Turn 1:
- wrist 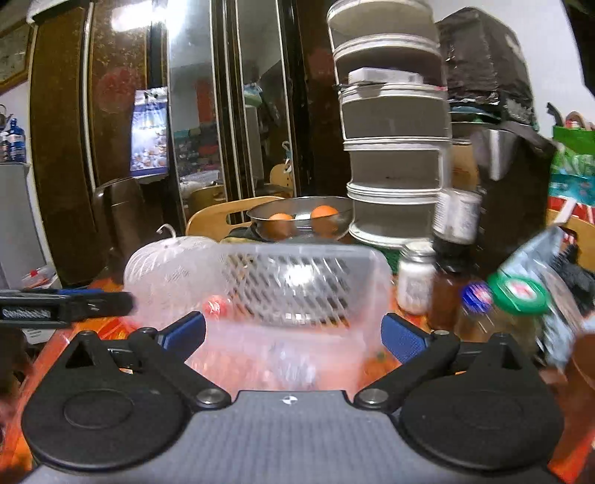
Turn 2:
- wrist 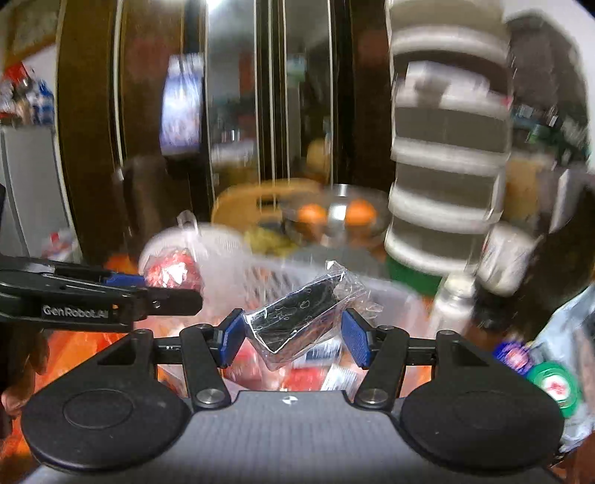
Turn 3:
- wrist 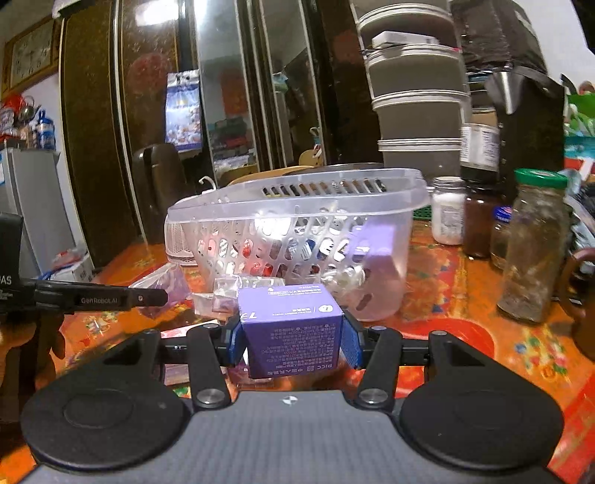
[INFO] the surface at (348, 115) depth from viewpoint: 123.2 cm.
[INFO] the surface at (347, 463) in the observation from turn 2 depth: 3.7 cm.
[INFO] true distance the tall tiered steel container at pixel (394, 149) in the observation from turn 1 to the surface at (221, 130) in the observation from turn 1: 87.9 cm.
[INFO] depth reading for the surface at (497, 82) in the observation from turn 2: 30.4 cm.
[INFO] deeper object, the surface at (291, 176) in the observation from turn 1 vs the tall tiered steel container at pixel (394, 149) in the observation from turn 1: The surface at (291, 176) in the observation from turn 1.
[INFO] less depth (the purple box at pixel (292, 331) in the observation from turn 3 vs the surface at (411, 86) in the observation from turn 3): The purple box at pixel (292, 331) in the observation from turn 3.
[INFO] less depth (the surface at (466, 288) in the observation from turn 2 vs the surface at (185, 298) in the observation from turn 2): The surface at (185, 298) in the observation from turn 2.
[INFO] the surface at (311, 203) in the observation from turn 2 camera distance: 77.7 cm.
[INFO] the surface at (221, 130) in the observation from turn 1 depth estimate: 109.4 cm.
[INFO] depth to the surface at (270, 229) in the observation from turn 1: 66.8 cm.
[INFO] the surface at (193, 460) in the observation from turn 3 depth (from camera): 3.6 cm.
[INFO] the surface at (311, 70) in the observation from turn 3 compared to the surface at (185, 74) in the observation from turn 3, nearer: The surface at (185, 74) in the observation from turn 3.
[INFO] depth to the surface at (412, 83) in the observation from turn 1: 40.1 cm.
